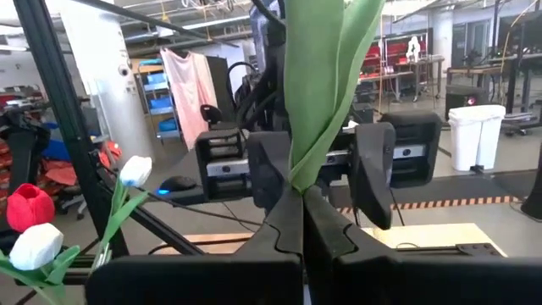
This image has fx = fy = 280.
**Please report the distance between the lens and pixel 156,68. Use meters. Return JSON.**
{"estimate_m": 4.40}

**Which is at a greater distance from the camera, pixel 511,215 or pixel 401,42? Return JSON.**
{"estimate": "pixel 401,42"}

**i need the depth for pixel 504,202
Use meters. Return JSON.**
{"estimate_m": 2.27}

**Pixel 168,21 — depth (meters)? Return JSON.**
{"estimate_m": 4.40}

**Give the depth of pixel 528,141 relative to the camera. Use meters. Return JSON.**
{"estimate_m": 3.43}

